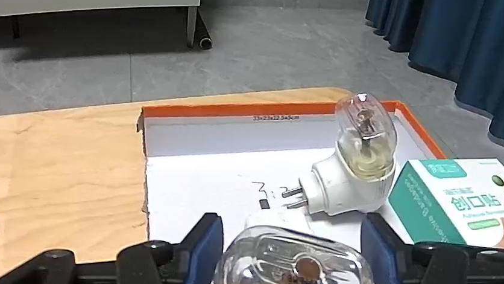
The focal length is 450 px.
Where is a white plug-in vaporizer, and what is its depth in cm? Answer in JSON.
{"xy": [345, 168], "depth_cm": 31.2}
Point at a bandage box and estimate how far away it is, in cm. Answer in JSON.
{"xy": [469, 204], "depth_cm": 20.6}
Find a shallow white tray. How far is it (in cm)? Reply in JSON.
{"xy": [198, 180], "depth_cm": 35.2}
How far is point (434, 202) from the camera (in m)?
0.206
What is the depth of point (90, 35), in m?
1.390
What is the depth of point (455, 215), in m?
0.197
